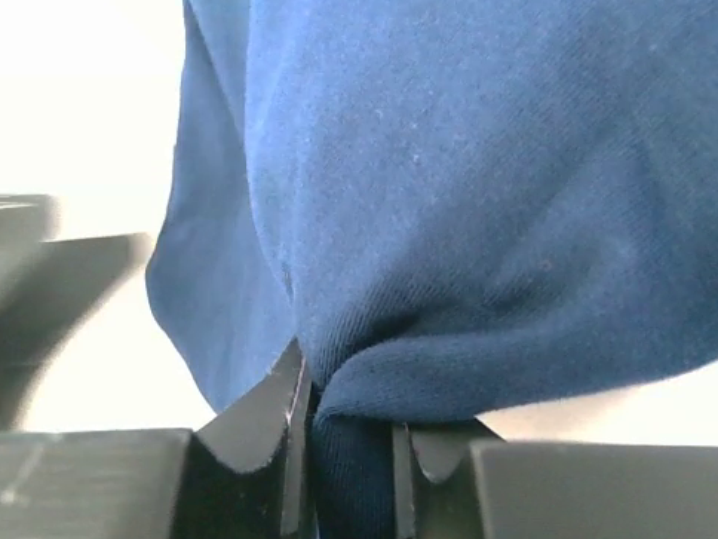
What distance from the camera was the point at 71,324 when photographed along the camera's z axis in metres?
0.253

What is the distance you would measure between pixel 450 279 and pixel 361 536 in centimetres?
4.3

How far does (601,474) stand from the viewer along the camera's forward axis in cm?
3.3

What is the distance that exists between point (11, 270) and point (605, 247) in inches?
6.33

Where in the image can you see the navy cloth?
(512, 146)

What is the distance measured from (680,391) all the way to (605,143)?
155mm

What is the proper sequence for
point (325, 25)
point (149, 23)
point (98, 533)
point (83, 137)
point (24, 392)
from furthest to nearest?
1. point (83, 137)
2. point (149, 23)
3. point (24, 392)
4. point (325, 25)
5. point (98, 533)

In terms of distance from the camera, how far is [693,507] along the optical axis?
32mm

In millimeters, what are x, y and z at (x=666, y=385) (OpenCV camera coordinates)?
(114, 43, 211)

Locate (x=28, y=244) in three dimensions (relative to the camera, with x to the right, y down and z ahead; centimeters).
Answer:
(-9.6, -0.7, 17.0)

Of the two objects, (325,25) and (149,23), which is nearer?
(325,25)

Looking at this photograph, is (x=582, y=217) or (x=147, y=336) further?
(x=147, y=336)

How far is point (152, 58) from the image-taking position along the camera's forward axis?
1.022 ft

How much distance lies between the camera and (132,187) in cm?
33.4

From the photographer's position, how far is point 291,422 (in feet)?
0.291

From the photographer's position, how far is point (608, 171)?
0.091 meters

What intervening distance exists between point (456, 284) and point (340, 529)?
0.044m

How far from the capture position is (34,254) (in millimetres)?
171
